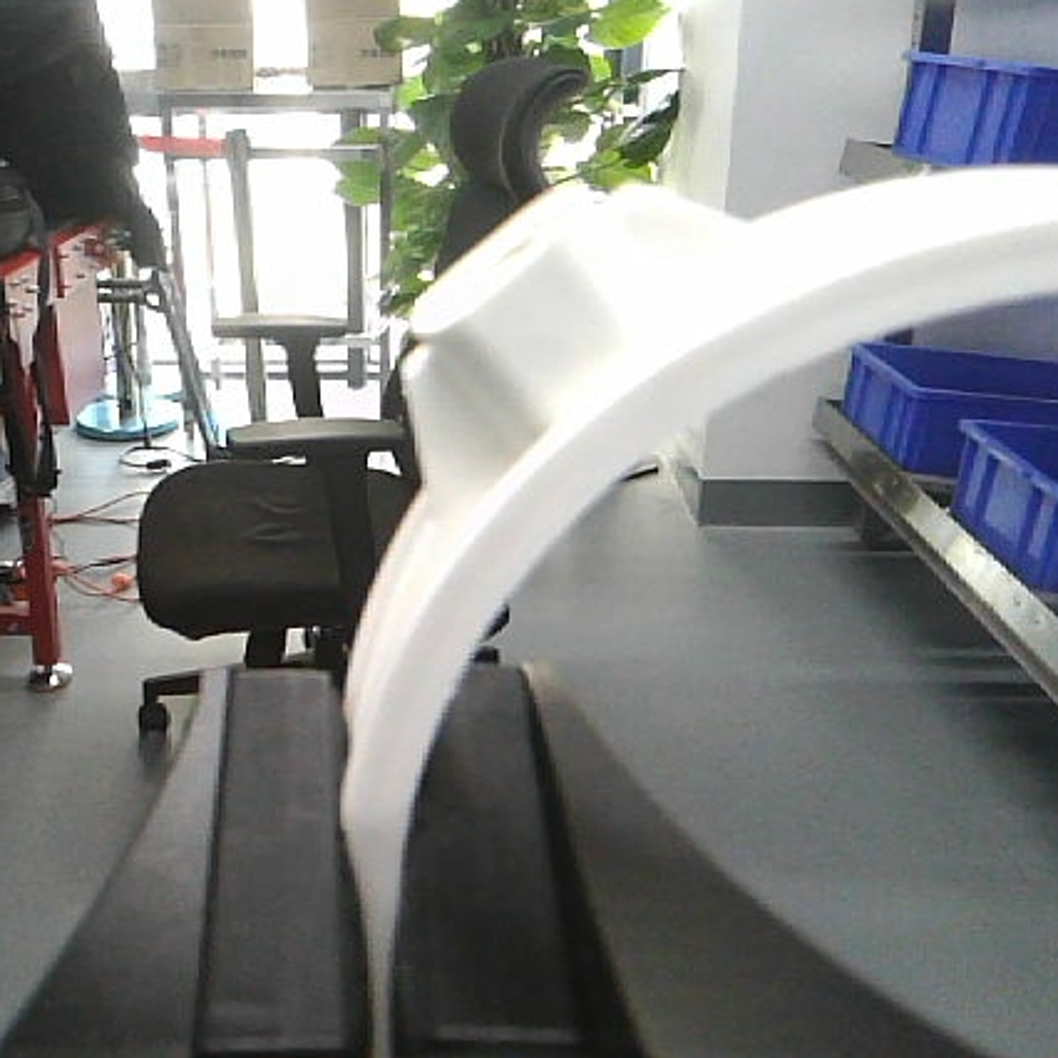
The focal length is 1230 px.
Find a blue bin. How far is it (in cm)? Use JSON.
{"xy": [907, 396], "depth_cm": 212.7}
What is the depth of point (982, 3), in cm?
228.0
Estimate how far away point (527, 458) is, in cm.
8.2
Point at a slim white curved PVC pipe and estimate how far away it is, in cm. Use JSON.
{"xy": [609, 316], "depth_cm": 8.5}
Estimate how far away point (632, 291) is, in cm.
8.5
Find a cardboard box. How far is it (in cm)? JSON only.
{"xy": [202, 3], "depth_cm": 293.3}
